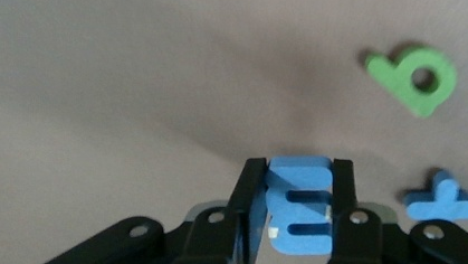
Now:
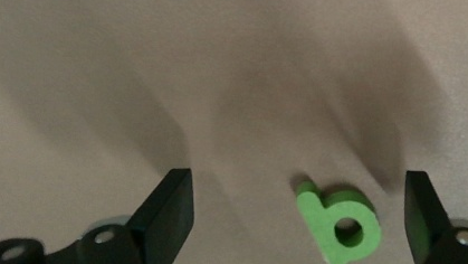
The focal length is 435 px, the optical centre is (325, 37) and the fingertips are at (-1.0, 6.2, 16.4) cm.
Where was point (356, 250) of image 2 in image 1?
[439, 92]
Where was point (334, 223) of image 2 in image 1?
[409, 77]
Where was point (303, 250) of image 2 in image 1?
[391, 111]
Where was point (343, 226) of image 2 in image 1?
[418, 79]
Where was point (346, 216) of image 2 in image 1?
[417, 67]
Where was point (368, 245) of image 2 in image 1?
[447, 84]
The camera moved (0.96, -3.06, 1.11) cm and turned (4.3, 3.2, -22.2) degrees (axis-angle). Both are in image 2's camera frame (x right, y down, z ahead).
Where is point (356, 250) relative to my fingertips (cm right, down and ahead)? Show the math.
Same point in image 1: (439, 92)
Lens distortion: small
With the camera's turn undone = (439, 92) rotated by (-4.3, -3.2, 22.2) degrees = (380, 159)
Disparity in y = 159 − 250 = -91 px
Pixels from centre = 159 − 37 = 122 px
Depth = (focal length × move down − pixels from centre × move ahead) / disparity = (435 × (-3.06) − 122 × 1.11) / (-91) = (-1331.1 − 135.42) / (-91) = -1466.52 / (-91) = 16.1 cm
Right of the camera = (x − centre x) × depth / focal length = (356 − 325) × 16.1 / 435 = 1.1 cm
Down from the camera = (y − centre y) × depth / focal length = (250 − 37) × 16.1 / 435 = 7.9 cm
From the fingertips = (right, down, depth) − fingertips = (1.1, 7.9, 16.1) − (-1.0, 6.2, 16.4) = (2.1, 1.7, -0.3) cm
Between the fingers? maybe
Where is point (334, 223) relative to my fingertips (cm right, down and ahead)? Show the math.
Same point in image 1: (409, 77)
Lens distortion: small
With the camera's turn undone = (409, 77) rotated by (-4.3, -3.2, 22.2) degrees = (358, 133)
Disparity in y = 133 − 223 = -90 px
Pixels from centre = 133 − 37 = 96 px
Depth = (focal length × move down − pixels from centre × move ahead) / disparity = (435 × (-3.06) − 96 × 1.11) / (-90) = (-1331.1 − 106.56) / (-90) = -1437.66 / (-90) = 16.0 cm
Right of the camera = (x − centre x) × depth / focal length = (334 − 325) × 16.0 / 435 = 0.3 cm
Down from the camera = (y − centre y) × depth / focal length = (223 − 37) × 16.0 / 435 = 6.8 cm
From the fingertips = (right, down, depth) − fingertips = (0.3, 6.8, 16.0) − (-1.0, 6.2, 16.4) = (1.3, 0.6, -0.4) cm
Between the fingers? yes
